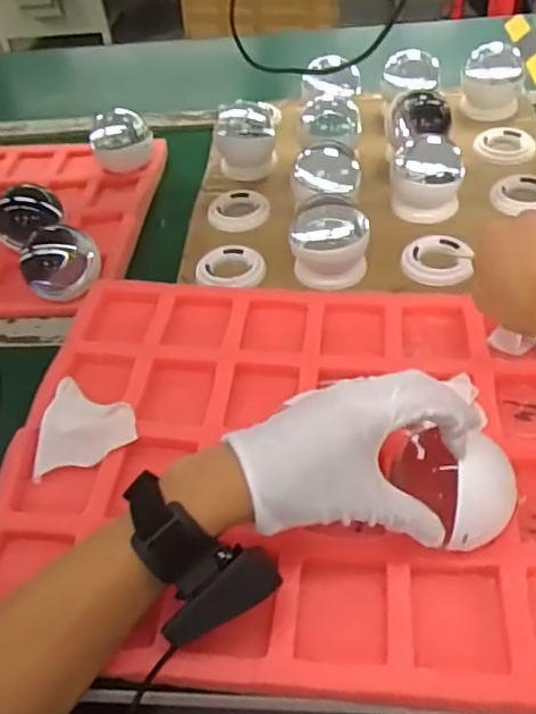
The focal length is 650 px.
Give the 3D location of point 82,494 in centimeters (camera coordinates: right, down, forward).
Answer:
(-13.2, 9.8, 46.8)

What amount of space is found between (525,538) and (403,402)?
14.1cm

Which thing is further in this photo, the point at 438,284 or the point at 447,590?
the point at 438,284

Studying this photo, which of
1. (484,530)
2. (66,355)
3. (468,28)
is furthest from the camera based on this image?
(468,28)

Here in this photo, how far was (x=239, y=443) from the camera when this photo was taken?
0.388 m

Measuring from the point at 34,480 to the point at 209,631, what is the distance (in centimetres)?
16.6

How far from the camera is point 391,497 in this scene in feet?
1.239

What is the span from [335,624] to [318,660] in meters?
0.023

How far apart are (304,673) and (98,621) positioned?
0.395 ft

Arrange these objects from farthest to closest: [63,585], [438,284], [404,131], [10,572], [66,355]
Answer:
[404,131] > [438,284] > [66,355] > [10,572] > [63,585]

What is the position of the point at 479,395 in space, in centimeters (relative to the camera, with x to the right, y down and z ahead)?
(16.3, 2.9, 49.9)

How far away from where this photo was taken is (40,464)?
0.467 m

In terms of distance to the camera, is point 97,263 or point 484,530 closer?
point 484,530

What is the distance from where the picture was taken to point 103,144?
0.775 meters

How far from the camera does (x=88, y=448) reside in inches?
19.03

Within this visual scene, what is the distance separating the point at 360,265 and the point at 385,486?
302 mm

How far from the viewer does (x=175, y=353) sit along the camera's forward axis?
54.0 centimetres

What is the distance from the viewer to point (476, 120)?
0.848 m

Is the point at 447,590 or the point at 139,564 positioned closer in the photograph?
the point at 139,564

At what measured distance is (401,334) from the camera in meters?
0.546

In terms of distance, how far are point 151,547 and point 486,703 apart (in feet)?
0.674

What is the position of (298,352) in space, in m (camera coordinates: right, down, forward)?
(0.025, -0.004, 0.547)

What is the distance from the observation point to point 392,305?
0.570 meters
